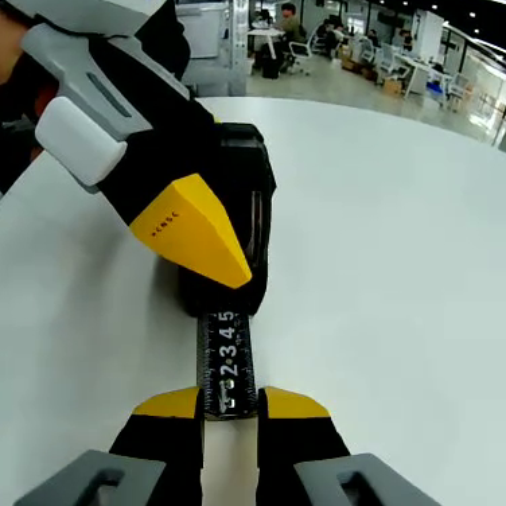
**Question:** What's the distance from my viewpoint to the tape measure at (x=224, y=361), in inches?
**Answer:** The tape measure at (x=224, y=361) sits about 4.8 in away.

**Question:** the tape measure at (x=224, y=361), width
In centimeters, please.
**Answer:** Maybe 2.4 cm.

